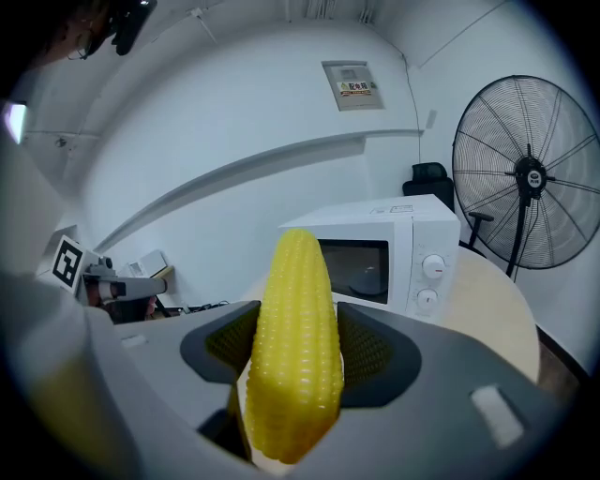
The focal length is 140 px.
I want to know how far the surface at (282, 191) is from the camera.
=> 1228 mm
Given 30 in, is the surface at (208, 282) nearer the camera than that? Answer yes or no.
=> no
